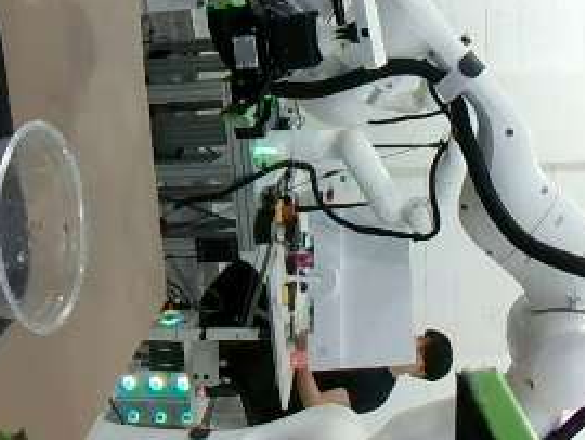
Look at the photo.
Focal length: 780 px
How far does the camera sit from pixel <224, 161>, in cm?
I'd estimate 255.1 cm.
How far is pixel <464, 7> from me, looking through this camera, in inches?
The camera is 134.9 in from pixel <464, 7>.
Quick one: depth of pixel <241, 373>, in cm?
311.9 cm.
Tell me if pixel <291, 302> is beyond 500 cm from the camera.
no
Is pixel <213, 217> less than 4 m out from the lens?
yes
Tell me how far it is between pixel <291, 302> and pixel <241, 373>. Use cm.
~43.1 cm
